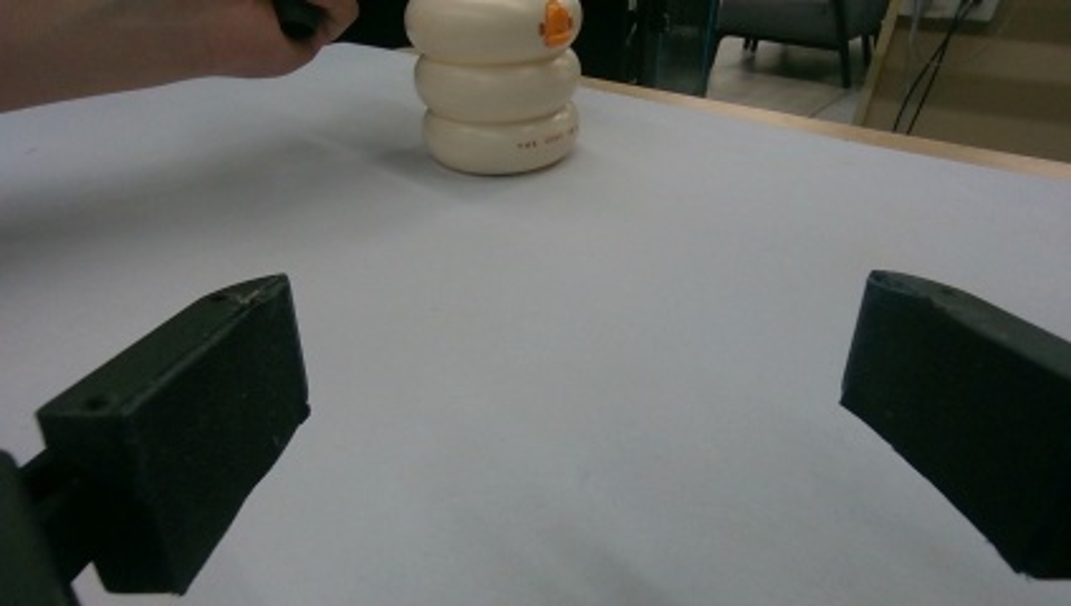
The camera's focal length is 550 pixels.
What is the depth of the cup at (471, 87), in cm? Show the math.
Physical size ≈ 9.5 cm
Opposite edges: (415, 87), (574, 87)
Size in pixels = 574 - 415 = 159 px
Depth = focal length × physical size / size in pixels = 550 × 9.5 / 159 = 32.9 cm
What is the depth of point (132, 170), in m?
0.369
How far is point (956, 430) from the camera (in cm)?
7.5
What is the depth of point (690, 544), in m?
0.145
